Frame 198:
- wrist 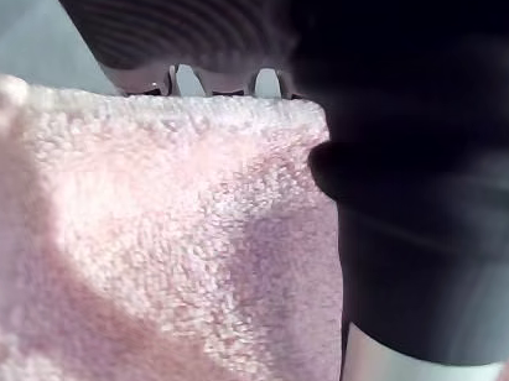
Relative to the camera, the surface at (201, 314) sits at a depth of 3.7 inches.
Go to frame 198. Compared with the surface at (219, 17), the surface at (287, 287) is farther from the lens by 0.9 inches.
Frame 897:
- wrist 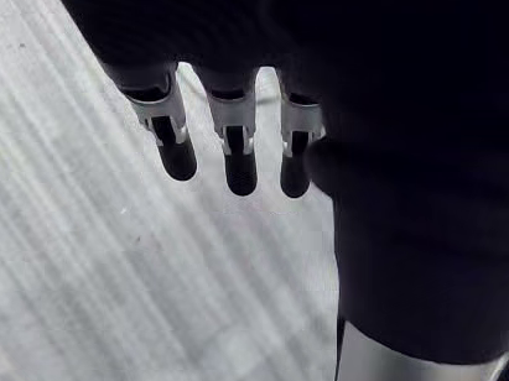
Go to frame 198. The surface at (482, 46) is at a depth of 1.7 inches.
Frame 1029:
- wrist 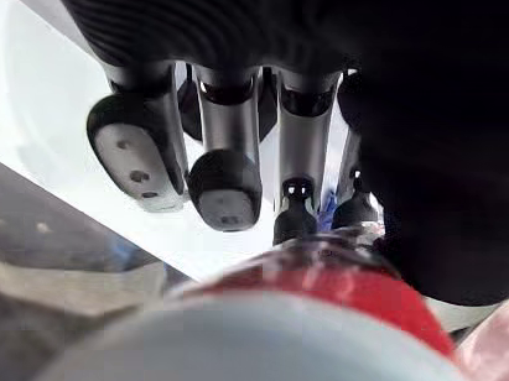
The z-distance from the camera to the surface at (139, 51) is 3.0 inches.
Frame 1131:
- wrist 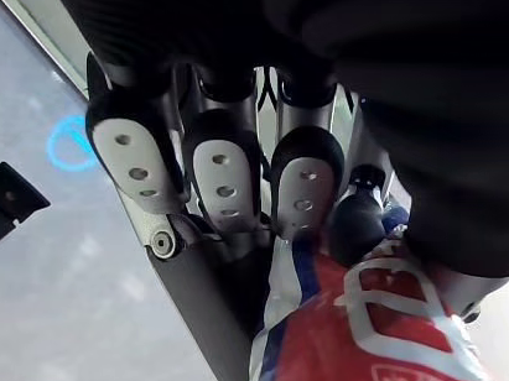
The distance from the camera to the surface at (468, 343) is 2.7 inches.
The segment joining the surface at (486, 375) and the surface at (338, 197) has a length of 3.0 inches.
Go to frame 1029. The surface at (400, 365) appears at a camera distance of 2.1 inches.
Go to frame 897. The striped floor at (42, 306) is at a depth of 21.9 inches.
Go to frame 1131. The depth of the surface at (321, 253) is 4.9 inches.
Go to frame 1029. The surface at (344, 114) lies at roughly 2.6 inches from the camera.
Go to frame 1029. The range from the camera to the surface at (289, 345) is 2.3 inches.
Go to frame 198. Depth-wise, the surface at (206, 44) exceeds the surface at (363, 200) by 1.0 inches.
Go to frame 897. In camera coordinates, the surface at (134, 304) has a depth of 23.9 inches.
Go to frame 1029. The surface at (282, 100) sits 4.5 inches from the camera.
